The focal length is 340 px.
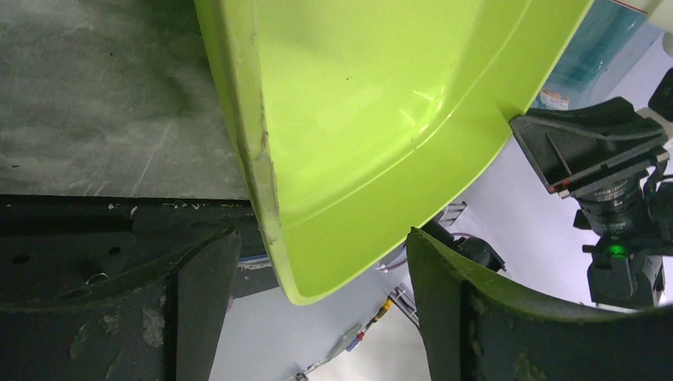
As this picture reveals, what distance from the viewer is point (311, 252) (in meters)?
0.29

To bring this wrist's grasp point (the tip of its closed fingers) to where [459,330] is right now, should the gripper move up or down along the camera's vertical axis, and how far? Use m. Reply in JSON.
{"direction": "down", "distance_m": 0.017}

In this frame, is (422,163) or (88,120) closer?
(88,120)

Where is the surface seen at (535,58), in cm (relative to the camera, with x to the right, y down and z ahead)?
(16.9, -11.3, 28.6)

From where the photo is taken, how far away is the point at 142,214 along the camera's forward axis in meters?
0.20

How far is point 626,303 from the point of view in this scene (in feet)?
1.22

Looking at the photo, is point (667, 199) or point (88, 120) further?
point (667, 199)

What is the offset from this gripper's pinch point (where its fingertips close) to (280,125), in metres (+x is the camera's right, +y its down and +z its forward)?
(-0.030, -0.061, 0.075)

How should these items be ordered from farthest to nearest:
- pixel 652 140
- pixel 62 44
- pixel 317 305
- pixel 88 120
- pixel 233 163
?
1. pixel 317 305
2. pixel 652 140
3. pixel 233 163
4. pixel 88 120
5. pixel 62 44

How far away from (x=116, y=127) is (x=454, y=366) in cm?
17.0

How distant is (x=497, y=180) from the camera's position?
81.5 centimetres

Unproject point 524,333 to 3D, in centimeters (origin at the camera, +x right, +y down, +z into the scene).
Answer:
(3.2, 2.4, 5.7)

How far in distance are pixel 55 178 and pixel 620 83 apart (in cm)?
91.4

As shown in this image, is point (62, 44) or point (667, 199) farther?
point (667, 199)

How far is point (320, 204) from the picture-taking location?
31.6cm

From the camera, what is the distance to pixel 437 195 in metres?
0.34

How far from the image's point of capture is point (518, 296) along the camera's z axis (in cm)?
7.6

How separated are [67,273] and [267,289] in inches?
8.32

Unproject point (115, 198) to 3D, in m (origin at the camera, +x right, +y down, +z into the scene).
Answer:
(-0.119, 0.003, 0.184)

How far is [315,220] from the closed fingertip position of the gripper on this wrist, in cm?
15.9

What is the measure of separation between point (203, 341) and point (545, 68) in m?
0.32

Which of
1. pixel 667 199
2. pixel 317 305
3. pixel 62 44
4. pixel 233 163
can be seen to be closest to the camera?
pixel 62 44

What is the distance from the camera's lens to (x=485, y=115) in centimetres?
34.4

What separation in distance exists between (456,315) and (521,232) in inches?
31.72

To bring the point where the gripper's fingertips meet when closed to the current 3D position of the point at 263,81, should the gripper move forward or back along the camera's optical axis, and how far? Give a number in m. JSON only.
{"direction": "forward", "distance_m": 0.044}

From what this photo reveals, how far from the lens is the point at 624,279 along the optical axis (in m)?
0.36
